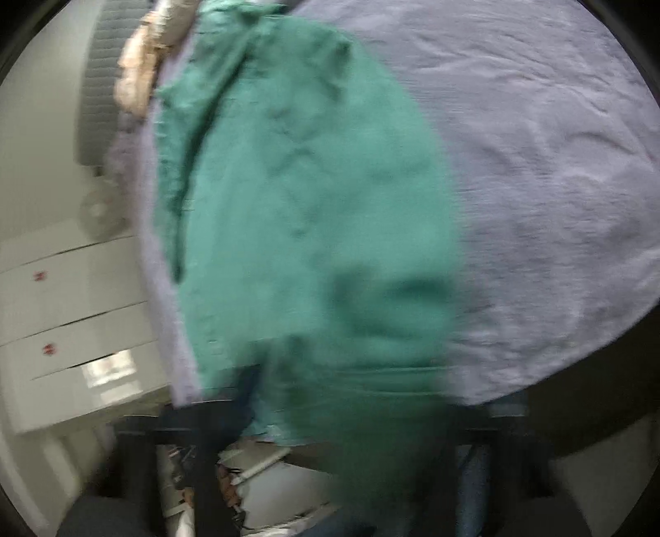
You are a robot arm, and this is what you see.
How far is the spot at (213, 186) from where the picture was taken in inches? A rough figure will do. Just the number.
8
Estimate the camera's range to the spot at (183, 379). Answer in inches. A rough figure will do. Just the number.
23
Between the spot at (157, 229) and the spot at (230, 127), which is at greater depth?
spot at (157, 229)
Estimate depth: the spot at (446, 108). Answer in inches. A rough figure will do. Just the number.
3
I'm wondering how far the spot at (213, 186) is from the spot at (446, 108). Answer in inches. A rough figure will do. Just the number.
8
